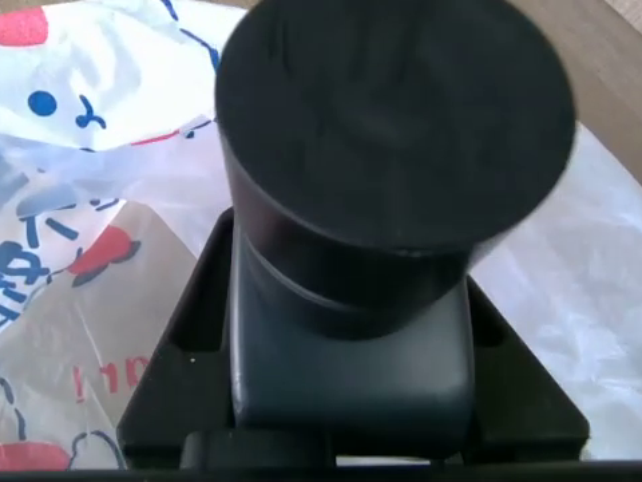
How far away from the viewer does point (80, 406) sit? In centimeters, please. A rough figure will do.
16 cm.
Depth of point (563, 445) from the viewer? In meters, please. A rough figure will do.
0.07 m.
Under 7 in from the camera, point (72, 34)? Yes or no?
Yes.
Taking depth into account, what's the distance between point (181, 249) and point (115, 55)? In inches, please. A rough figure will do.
4 in.
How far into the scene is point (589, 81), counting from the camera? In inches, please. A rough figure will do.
11 in.
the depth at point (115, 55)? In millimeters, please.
100 mm.
